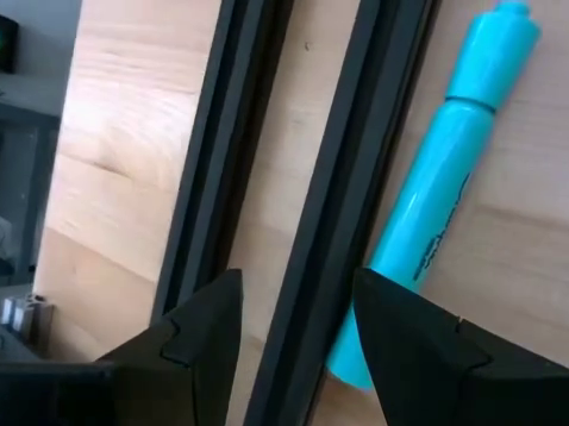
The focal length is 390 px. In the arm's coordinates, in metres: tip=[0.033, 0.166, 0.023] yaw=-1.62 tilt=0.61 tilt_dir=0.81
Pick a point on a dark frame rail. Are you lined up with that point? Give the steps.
Dark frame rail: at (225, 156)
Spot straight below the gripper: (312, 277)
Offset right in the image ≈ -0.035 m
Offset up in the image ≈ 0.044 m
Image right, in the arm's axes = (cos(yaw), sin(yaw)) = (cos(-1.62), sin(-1.62)) = (-0.049, -0.999)
Image up, in the arm's axes = (-sin(yaw), cos(yaw)) = (0.999, -0.049)
Move = offset right × image right + offset up × image up = -0.035 × (-0.049, -0.999) + 0.044 × (0.999, -0.049) = (0.046, 0.033) m
New position = tip + move = (0.033, 0.166) + (0.046, 0.033) = (0.079, 0.199) m
Length of the move = √(0.046² + 0.033²) = 0.057 m
Lined up (within 0.02 m)? 0.057 ≥ 0.02, so no
